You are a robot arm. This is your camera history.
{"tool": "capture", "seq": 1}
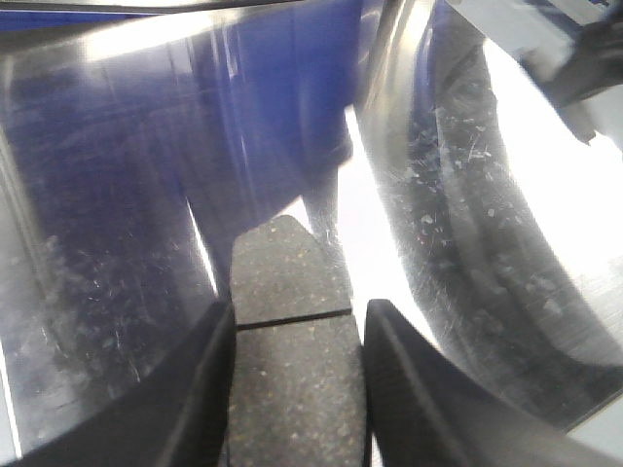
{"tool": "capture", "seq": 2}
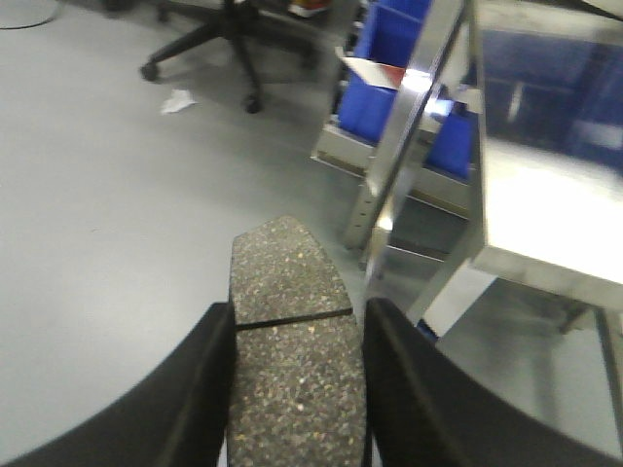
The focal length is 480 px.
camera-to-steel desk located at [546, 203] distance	45.2 centimetres
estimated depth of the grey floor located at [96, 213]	124.1 centimetres
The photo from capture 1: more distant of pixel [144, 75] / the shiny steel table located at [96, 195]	Pixel [144, 75]
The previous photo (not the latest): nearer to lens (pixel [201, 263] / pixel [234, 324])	Pixel [234, 324]
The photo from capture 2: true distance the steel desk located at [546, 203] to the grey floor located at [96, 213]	108.8 centimetres
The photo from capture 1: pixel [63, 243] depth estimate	34.4 centimetres
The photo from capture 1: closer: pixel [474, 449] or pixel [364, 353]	Pixel [474, 449]
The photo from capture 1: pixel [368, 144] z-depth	46.0 centimetres
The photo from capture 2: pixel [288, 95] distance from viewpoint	166.9 centimetres
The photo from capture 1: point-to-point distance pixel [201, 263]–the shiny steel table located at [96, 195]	10.1 centimetres
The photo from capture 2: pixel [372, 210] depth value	111.0 centimetres
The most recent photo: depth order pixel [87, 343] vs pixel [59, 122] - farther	Pixel [59, 122]
